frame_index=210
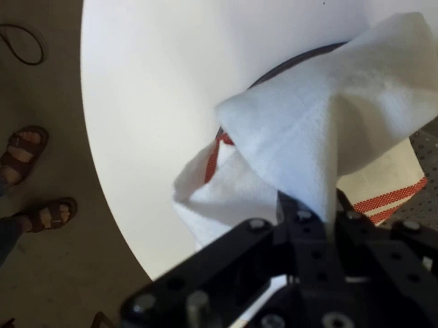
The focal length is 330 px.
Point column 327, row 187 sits 13.0 centimetres from the camera.
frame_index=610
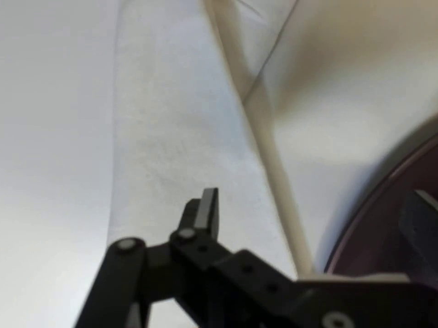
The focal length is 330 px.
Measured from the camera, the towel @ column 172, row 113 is 20.9 centimetres away.
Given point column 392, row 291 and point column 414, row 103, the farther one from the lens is point column 414, row 103.
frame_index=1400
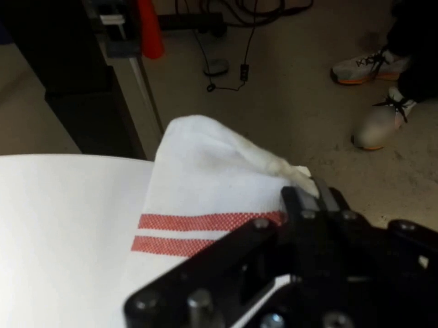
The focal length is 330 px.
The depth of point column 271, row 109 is 123.3 centimetres.
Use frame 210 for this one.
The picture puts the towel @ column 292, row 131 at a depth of 13.9 centimetres.
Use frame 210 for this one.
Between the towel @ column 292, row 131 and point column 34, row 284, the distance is 185.1 centimetres.
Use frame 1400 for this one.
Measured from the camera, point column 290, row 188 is 15.9 centimetres away.
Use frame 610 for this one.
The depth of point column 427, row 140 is 18.6 centimetres.
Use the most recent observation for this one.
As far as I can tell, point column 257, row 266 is 11.9 centimetres from the camera.
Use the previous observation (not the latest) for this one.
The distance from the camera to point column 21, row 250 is 23.4 centimetres.
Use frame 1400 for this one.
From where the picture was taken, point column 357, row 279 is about 9.7 centimetres away.
